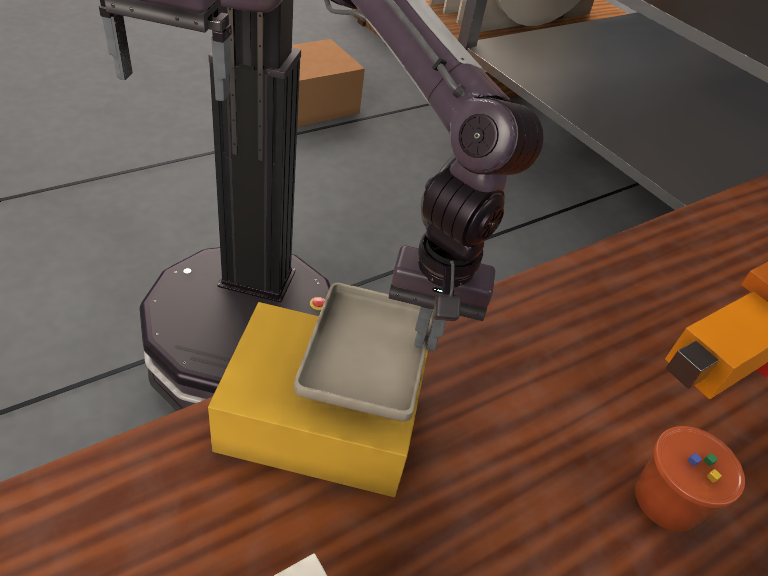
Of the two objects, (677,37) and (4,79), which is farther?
(677,37)

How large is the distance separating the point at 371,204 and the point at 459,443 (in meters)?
1.75

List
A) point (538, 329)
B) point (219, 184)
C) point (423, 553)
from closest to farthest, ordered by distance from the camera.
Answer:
point (423, 553) < point (538, 329) < point (219, 184)

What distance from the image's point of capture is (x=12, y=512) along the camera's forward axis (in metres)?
0.76

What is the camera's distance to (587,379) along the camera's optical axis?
101.2 centimetres

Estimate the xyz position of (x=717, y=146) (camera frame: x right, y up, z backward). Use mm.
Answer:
(1253, 532, -2484)

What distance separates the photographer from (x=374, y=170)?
272.5 cm

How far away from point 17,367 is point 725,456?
175.8cm

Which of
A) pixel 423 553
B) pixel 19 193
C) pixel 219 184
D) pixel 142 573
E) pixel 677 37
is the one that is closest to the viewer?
pixel 142 573

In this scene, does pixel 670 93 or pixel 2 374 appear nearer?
pixel 2 374

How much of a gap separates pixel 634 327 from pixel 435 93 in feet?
2.11

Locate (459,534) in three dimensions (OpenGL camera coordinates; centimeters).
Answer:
(9.2, -30.1, -80.8)

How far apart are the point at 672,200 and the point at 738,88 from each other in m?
1.06

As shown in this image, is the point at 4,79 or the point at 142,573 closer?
the point at 142,573

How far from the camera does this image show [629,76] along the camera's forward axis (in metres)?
2.82

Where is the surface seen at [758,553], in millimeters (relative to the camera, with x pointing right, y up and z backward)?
(477, -338, -842)

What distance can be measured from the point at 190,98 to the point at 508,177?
1442 millimetres

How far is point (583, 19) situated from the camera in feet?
12.20

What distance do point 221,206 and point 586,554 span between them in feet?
3.76

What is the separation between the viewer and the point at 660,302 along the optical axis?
3.804 ft

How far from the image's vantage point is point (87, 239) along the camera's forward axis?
222.3cm

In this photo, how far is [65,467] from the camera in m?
0.80

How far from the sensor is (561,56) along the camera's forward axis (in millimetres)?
2876
